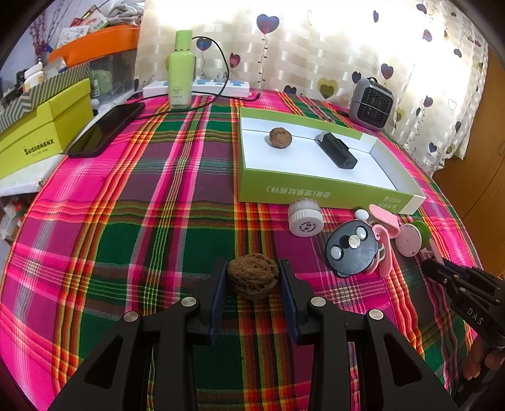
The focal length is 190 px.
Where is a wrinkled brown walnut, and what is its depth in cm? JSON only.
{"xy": [253, 274], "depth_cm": 10.2}
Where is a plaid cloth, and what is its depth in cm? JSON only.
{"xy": [123, 230], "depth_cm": 13.1}
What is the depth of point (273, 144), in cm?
23.0
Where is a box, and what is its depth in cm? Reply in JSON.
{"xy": [277, 176], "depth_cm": 14.7}
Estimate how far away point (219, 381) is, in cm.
7.9
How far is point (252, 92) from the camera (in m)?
0.428
